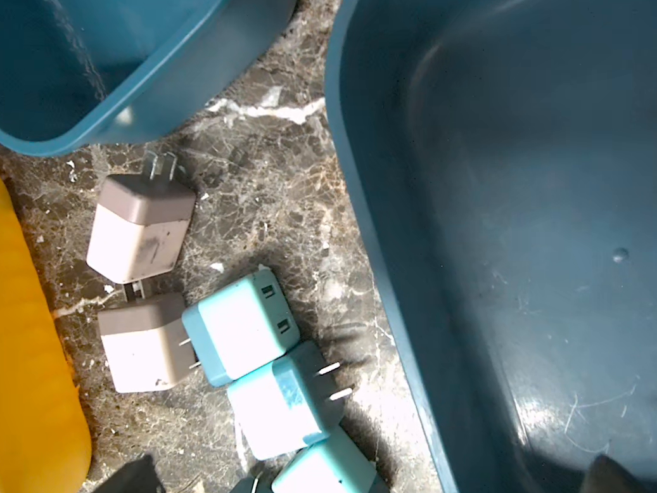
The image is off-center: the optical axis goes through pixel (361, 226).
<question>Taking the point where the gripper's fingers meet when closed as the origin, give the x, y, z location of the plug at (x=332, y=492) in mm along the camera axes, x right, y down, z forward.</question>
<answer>(-15, 63, 106)</answer>
